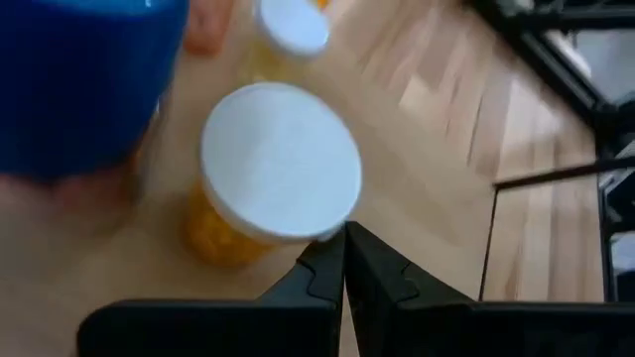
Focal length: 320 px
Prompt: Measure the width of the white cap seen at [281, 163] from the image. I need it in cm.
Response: 4.3 centimeters

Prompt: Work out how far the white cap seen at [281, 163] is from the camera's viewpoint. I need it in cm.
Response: 8.2 centimeters

